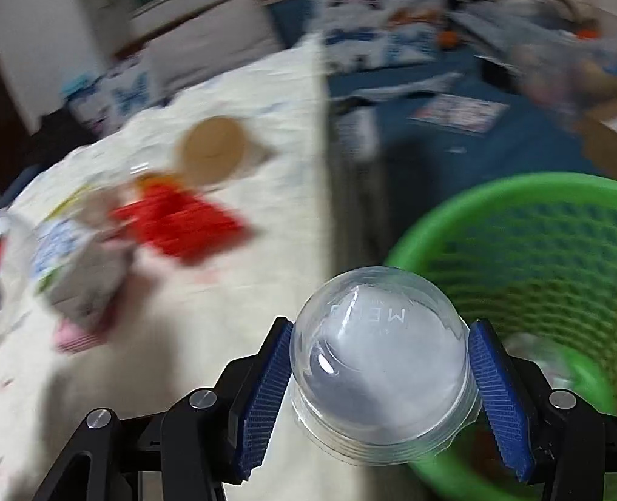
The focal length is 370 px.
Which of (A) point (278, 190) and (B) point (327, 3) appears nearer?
(A) point (278, 190)

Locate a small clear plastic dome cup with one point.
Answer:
[379, 373]

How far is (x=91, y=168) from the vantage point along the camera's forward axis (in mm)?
563

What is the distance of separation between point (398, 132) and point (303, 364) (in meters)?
0.867

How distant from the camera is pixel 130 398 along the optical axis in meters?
0.206

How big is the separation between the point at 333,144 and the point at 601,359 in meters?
0.381

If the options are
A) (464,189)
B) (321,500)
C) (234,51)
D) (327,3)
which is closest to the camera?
(321,500)

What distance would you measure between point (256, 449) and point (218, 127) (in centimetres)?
28.6

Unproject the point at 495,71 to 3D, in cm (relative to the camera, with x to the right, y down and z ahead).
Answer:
(52.1, -52.0, 89.1)

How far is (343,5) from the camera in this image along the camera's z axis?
4.263ft

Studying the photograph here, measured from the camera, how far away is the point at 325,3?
131.7 cm

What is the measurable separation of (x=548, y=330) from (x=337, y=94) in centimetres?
109.1

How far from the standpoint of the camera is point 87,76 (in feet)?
5.658

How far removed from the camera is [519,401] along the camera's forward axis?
0.223 feet

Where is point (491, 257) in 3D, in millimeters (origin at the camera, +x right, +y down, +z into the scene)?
(160, 7, 301)

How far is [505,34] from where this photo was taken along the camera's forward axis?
0.807 metres

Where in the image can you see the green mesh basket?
(591,216)

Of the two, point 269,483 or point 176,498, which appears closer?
point 176,498

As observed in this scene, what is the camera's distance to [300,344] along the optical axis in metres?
0.125
